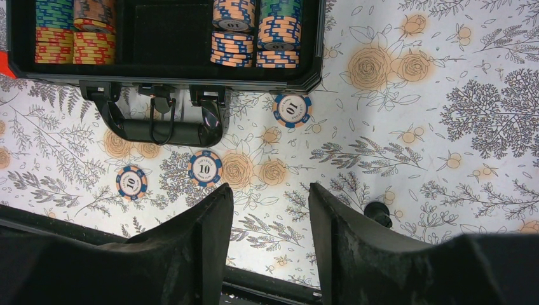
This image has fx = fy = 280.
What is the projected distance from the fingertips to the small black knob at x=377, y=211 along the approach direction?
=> 45 millimetres.
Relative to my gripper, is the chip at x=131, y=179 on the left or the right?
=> Left.
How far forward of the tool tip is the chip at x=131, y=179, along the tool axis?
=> 102 millimetres.
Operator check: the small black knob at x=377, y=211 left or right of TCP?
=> Right.
